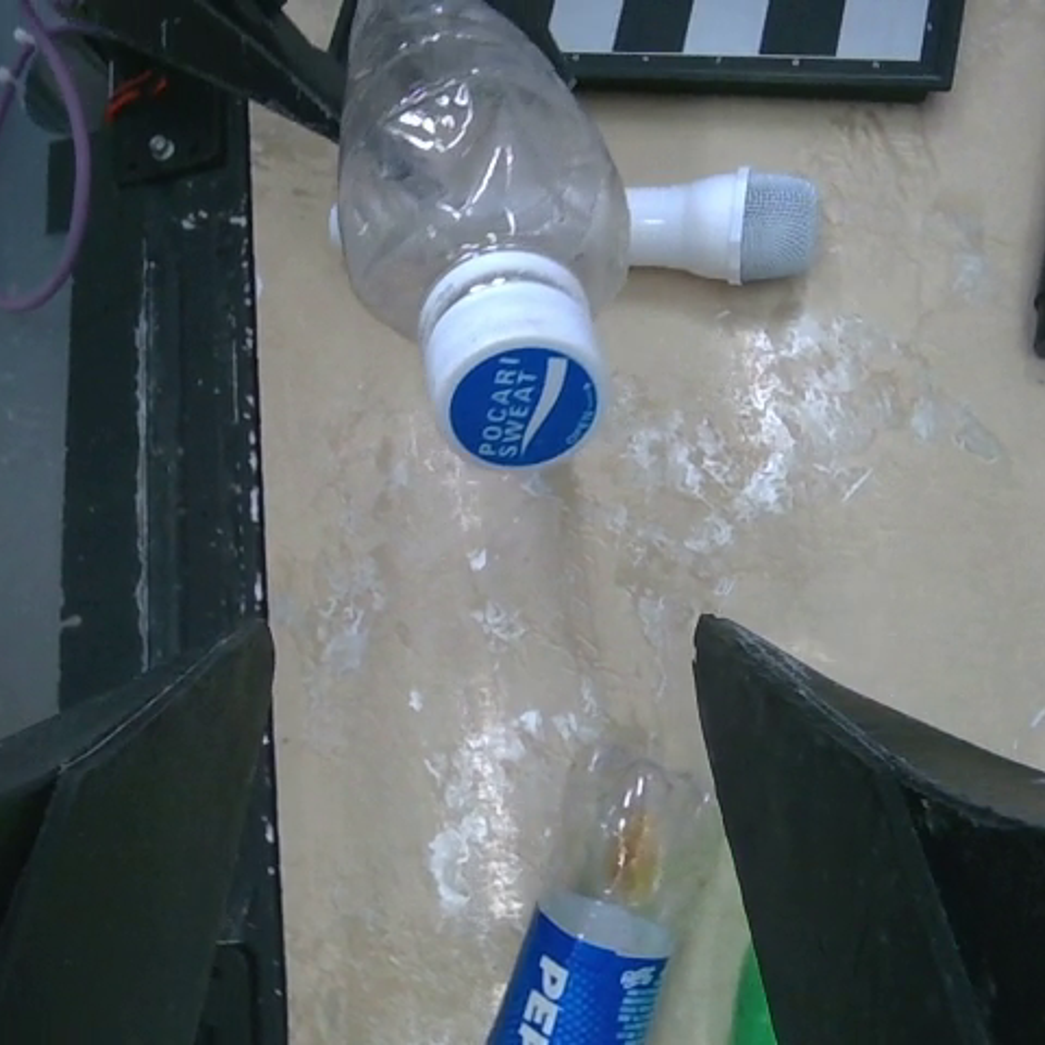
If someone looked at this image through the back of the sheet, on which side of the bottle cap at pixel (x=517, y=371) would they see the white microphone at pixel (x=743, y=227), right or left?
left

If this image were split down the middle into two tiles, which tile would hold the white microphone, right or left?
right

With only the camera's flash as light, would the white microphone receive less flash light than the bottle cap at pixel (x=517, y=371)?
yes

